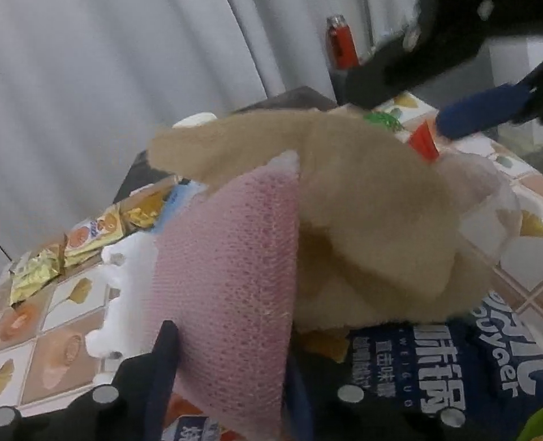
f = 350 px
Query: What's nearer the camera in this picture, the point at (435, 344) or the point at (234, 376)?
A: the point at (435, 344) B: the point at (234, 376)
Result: B
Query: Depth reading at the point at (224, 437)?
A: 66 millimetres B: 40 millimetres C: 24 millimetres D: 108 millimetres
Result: D
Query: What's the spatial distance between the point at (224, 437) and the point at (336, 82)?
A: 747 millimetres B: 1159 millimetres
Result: B
